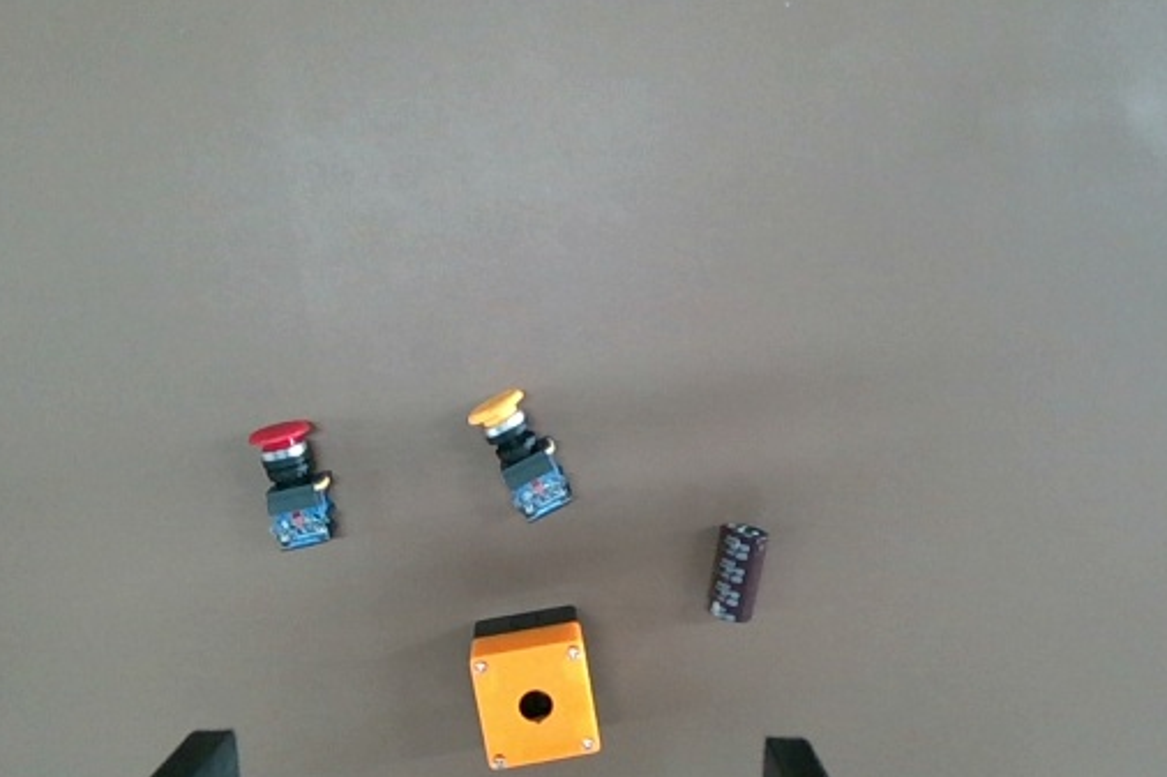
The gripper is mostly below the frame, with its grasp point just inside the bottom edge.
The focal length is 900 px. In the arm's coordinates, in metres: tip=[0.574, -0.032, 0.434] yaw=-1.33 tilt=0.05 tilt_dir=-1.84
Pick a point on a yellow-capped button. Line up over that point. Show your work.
Yellow-capped button: at (522, 453)
Going straight down, the gripper lands at: (514, 435)
Error right in the picture ≈ 0.005 m
Error up in the picture ≈ -0.012 m
Picture right, in the arm's axes = (cos(yaw), sin(yaw)) = (cos(-1.33), sin(-1.33)) = (0.238, -0.971)
Picture up, in the arm's axes = (-sin(yaw), cos(yaw)) = (0.971, 0.238)
Move = error right × picture right + error up × picture up = 0.005 × (0.238, -0.971) + (-0.012) × (0.971, 0.238) = (-0.010, -0.008) m
Target = tip + move = (0.574, -0.032) + (-0.010, -0.008) = (0.564, -0.040) m
Length of the move = √((-0.010)² + (-0.008)²) = 0.013 m
Lined up to begin with (within 0.02 m)? 0.013 < 0.02, so yes
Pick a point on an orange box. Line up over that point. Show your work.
Orange box: at (533, 692)
Going straight down, the gripper lands at: (514, 435)
Error right in the picture ≈ 0.009 m
Error up in the picture ≈ -0.164 m
Picture right, in the arm's axes = (cos(yaw), sin(yaw)) = (cos(-1.33), sin(-1.33)) = (0.238, -0.971)
Picture up, in the arm's axes = (-sin(yaw), cos(yaw)) = (0.971, 0.238)
Move = error right × picture right + error up × picture up = 0.009 × (0.238, -0.971) + (-0.164) × (0.971, 0.238) = (-0.157, -0.048) m
Target = tip + move = (0.574, -0.032) + (-0.157, -0.048) = (0.417, -0.080) m
Length of the move = √((-0.157)² + (-0.048)²) = 0.164 m
Lined up to begin with (within 0.02 m)? 0.164 ≥ 0.02, so no
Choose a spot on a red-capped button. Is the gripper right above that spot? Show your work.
Red-capped button: at (287, 483)
Going straight down, the gripper lands at: (514, 435)
Error right in the picture ≈ -0.146 m
Error up in the picture ≈ -0.027 m
Picture right, in the arm's axes = (cos(yaw), sin(yaw)) = (cos(-1.33), sin(-1.33)) = (0.238, -0.971)
Picture up, in the arm's axes = (-sin(yaw), cos(yaw)) = (0.971, 0.238)
Move = error right × picture right + error up × picture up = -0.146 × (0.238, -0.971) + (-0.027) × (0.971, 0.238) = (-0.061, 0.135) m
Target = tip + move = (0.574, -0.032) + (-0.061, 0.135) = (0.513, 0.103) m
Length of the move = √((-0.061)² + 0.135²) = 0.148 m
Lined up (within 0.02 m)? 0.148 ≥ 0.02, so no
